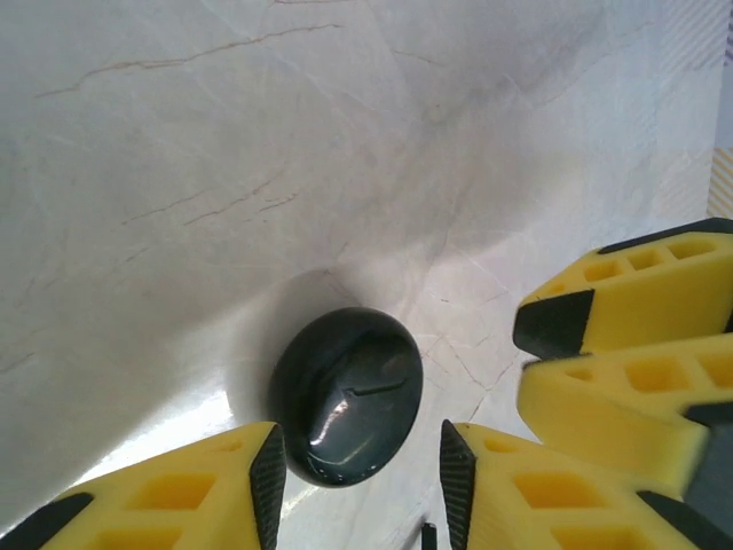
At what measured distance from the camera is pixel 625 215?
0.987ft

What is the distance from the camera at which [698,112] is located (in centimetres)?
39.5

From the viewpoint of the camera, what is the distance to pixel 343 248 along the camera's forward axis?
0.425 ft

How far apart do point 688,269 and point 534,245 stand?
0.094 metres

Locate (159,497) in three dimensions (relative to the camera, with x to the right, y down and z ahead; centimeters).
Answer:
(-3.0, 3.3, 6.7)

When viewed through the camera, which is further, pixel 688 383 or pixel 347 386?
pixel 347 386

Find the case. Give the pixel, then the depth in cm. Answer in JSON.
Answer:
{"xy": [346, 394], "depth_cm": 11.1}

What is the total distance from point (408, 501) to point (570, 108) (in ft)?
0.638

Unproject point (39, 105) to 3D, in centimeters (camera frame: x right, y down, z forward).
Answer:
(-5.5, -2.9, 7.7)

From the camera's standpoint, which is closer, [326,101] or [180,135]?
[180,135]

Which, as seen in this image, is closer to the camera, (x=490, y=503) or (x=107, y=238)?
(x=490, y=503)

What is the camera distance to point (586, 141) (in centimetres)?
23.8

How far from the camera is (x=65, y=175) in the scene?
8.1cm

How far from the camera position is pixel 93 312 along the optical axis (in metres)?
0.087

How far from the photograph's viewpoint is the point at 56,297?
8.3 centimetres

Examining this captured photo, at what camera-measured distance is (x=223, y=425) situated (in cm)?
11.2

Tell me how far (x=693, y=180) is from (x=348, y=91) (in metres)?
0.438
